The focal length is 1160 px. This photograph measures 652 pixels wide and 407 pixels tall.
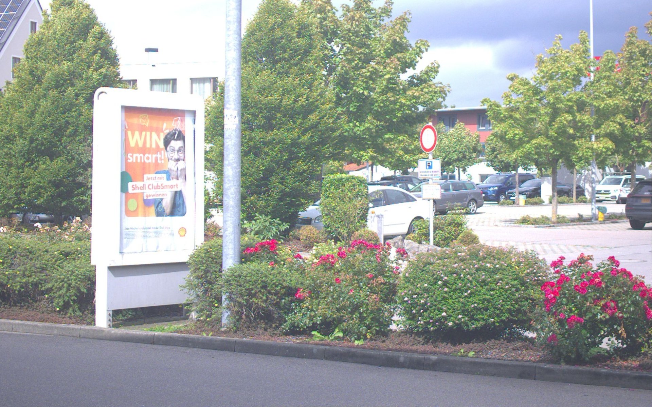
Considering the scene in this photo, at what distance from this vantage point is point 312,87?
26.8 metres

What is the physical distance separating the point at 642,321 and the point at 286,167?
17.6 meters

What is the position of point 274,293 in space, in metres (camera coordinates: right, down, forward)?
(-0.49, 0.93, 11.55)

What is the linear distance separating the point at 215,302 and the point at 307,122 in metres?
13.9

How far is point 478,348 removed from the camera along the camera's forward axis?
10.3 metres

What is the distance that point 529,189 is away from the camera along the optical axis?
200ft

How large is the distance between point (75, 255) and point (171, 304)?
1.61 meters

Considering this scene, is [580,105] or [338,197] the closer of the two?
[338,197]

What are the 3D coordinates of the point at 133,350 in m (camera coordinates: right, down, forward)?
(-1.84, 1.46, 11.26)

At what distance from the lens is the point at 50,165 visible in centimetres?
3252

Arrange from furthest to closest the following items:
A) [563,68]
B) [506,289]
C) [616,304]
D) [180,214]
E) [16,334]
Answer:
1. [563,68]
2. [180,214]
3. [16,334]
4. [506,289]
5. [616,304]

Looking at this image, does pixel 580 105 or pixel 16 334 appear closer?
pixel 16 334

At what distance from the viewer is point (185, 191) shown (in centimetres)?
1373

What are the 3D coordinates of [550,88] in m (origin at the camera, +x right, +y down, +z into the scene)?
(7.53, -3.68, 38.67)

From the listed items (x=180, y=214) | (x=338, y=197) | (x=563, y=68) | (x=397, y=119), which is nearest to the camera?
(x=180, y=214)

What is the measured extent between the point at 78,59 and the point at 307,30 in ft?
29.6

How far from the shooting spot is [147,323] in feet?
45.3

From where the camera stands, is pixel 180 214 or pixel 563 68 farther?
pixel 563 68

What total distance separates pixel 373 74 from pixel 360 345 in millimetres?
19223

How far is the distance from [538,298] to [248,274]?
9.65ft

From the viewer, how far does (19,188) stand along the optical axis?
108 feet

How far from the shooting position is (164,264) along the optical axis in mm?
13497

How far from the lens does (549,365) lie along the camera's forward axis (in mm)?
9509
